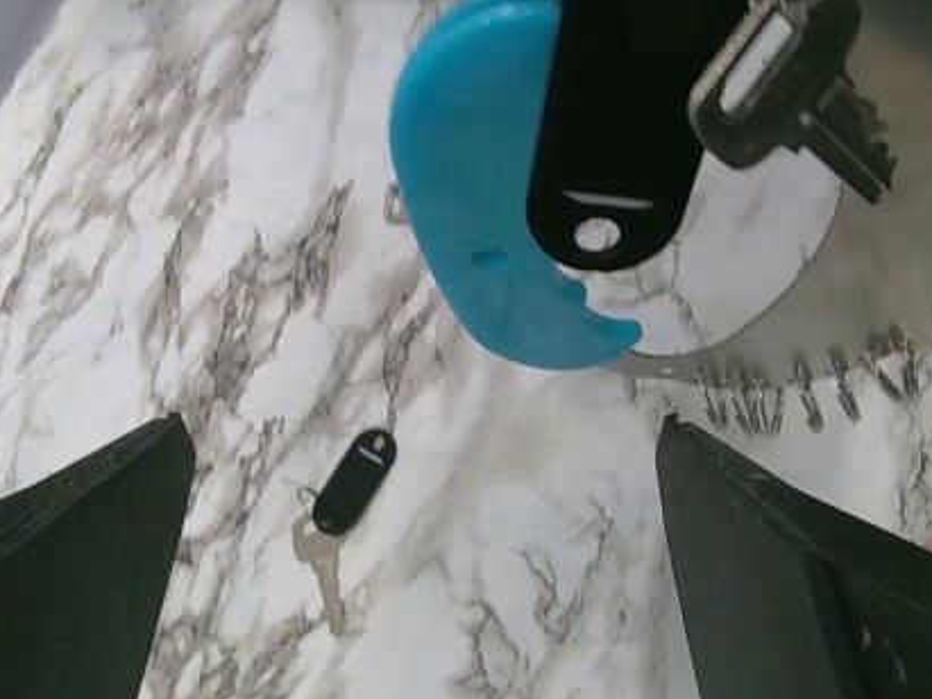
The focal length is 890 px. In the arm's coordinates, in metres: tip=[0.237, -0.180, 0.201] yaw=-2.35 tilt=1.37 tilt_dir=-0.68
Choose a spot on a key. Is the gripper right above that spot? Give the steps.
Key: pixel (314, 545)
Going straight down, the gripper lands at: (682, 614)
Gap right in the picture ≈ -0.149 m
Gap up in the picture ≈ 0.038 m
Picture right, in the arm's axes = (cos(yaw), sin(yaw)) = (cos(-2.35), sin(-2.35)) = (-0.703, -0.711)
Picture up, in the arm's axes = (-sin(yaw), cos(yaw)) = (0.711, -0.703)
Move = gap right · picture right + gap up · picture up = -0.149 · (-0.703, -0.711) + 0.038 · (0.711, -0.703) = (0.132, 0.079) m
Goal = tip + move = (0.237, -0.180) + (0.132, 0.079) = (0.369, -0.101) m
Length of the move = √(0.132² + 0.079²) = 0.154 m
Lined up (within 0.02 m)? 0.154 ≥ 0.02, so no
